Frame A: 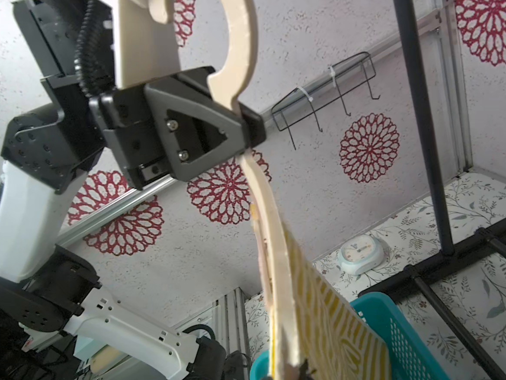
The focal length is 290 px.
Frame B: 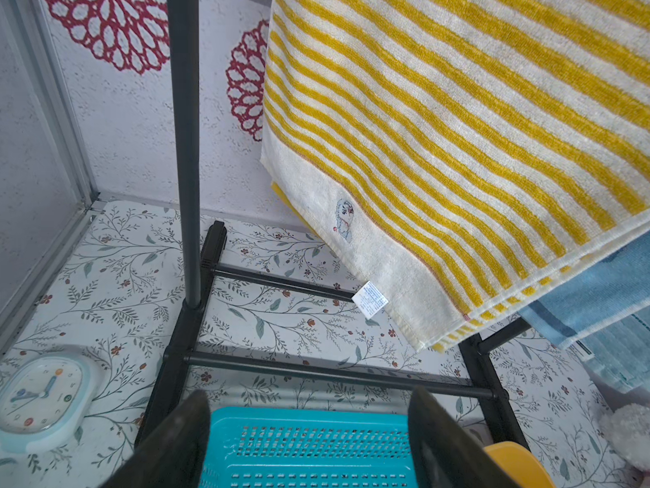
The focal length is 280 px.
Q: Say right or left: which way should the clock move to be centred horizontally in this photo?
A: right
